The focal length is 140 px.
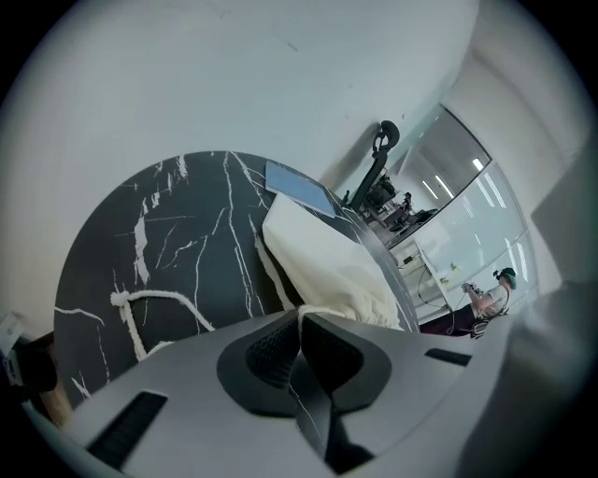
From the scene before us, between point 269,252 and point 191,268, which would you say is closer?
point 191,268

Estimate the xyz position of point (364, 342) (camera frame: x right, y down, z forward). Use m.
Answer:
(0.033, 0.051, 0.058)

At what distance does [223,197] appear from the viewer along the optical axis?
20.9 cm

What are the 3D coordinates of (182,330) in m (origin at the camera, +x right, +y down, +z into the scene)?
(-0.099, 0.078, 0.088)

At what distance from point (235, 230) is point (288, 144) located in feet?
1.293

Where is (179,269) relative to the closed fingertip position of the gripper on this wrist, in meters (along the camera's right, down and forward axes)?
(-0.128, -0.024, 0.006)

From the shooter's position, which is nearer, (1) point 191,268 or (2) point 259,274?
(1) point 191,268

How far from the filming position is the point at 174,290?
4.02 inches

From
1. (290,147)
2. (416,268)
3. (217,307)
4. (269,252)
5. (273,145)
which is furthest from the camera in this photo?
(416,268)

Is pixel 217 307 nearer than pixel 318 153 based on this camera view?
Yes

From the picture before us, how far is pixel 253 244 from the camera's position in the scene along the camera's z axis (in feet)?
0.626

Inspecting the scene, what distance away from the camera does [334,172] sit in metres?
0.862

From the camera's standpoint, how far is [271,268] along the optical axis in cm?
18.4

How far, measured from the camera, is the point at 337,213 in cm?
45.2

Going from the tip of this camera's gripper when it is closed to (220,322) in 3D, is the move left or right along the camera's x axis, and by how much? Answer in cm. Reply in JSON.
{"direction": "left", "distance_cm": 8.1}

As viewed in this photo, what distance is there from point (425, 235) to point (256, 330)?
92.62 inches

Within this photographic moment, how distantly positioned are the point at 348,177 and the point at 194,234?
48.90 inches

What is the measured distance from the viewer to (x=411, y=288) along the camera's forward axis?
1.462 m

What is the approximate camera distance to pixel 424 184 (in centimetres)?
299.8

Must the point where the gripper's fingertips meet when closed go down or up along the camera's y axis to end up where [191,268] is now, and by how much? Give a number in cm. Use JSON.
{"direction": "up", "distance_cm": 2.4}

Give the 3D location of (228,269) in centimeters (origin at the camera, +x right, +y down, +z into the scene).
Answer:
(-8.0, 3.3, 14.9)

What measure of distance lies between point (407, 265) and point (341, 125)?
1.619 meters

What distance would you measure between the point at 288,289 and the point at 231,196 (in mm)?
177

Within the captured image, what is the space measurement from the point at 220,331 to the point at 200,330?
5.8 cm

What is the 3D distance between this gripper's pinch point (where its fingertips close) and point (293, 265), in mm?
79

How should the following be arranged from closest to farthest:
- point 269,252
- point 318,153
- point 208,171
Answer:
point 269,252 → point 208,171 → point 318,153

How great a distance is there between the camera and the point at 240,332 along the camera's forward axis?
0.069 metres
